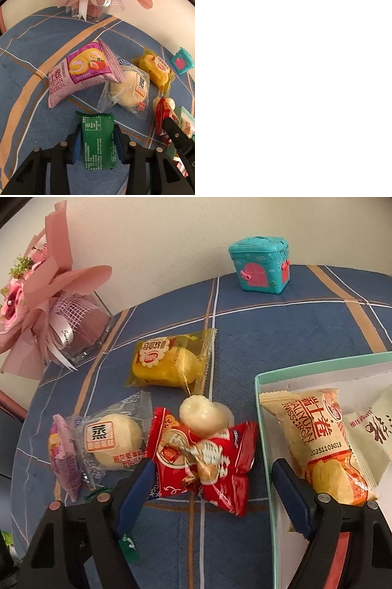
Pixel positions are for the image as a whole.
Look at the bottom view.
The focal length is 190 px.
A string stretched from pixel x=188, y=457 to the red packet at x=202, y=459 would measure 1.0 cm.
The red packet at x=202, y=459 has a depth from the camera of 10.1 cm.
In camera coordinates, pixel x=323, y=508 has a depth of 5.0 cm.
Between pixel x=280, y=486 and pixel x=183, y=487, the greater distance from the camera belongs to pixel x=183, y=487.
